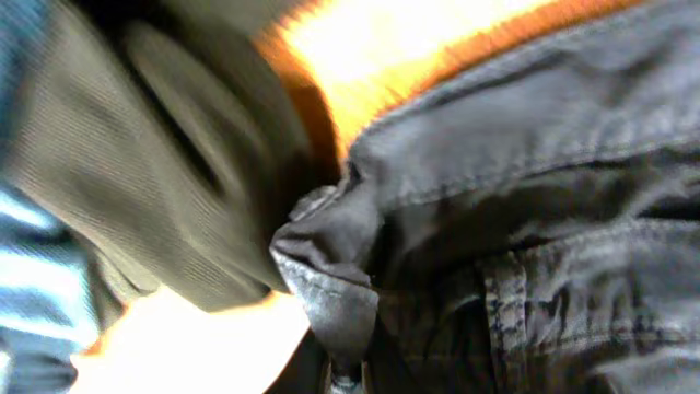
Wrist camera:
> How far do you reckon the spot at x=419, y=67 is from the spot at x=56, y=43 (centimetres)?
Looks like 8.7 cm.
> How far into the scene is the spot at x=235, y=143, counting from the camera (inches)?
Approximately 3.7 in.
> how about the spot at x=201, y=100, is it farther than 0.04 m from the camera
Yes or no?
Yes.
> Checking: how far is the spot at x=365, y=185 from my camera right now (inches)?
Approximately 4.3 in.
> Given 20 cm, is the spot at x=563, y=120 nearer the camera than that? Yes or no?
Yes.
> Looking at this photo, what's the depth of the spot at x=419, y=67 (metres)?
Close to 0.090 m.
